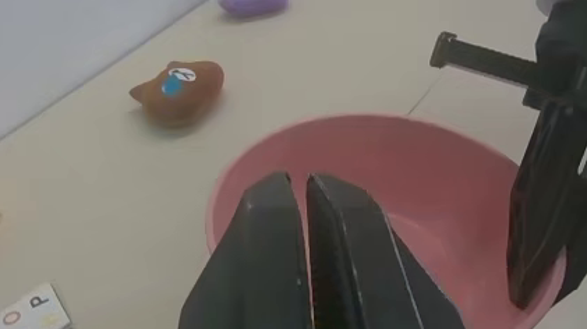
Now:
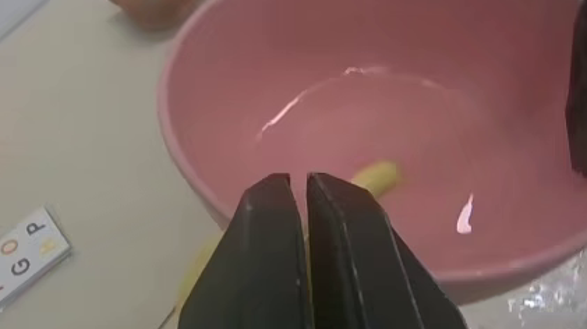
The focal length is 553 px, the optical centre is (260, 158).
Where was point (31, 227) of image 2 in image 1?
[35, 301]
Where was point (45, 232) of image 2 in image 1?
[48, 306]
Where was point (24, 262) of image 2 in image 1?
out of view
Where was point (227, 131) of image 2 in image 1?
hidden
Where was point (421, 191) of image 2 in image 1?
hidden
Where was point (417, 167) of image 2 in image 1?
hidden
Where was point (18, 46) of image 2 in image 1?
[41, 130]
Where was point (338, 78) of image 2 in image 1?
hidden
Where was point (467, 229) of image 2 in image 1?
hidden
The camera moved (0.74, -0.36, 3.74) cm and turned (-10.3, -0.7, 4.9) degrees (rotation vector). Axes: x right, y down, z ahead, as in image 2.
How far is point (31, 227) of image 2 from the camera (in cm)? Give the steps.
Same point in image 1: (35, 301)
Lens distortion: small
With the camera's turn undone = (35, 301) rotated by (10.3, 0.7, -4.9) degrees = (58, 216)
Disparity in x = 58 - 31 = 27 px
Pixels from centre = 58 - 260 = -202 px
Depth = (focal length * move right - pixels from centre * move ahead) / disparity = (553 * 0.74 - (-202) * 3.74) / 27 = (409.22 - (-755.48)) / 27 = 1164.7 / 27 = 43.1 cm
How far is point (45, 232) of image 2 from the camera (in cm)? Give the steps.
Same point in image 1: (48, 306)
Lens distortion: small
With the camera's turn undone = (48, 306) rotated by (10.3, 0.7, -4.9) degrees = (71, 219)
Disparity in x = 71 - 45 = 26 px
Pixels from centre = 71 - 260 = -189 px
Depth = (focal length * move right - pixels from centre * move ahead) / disparity = (553 * 0.74 - (-189) * 3.74) / 26 = (409.22 - (-706.86)) / 26 = 1116.08 / 26 = 42.9 cm
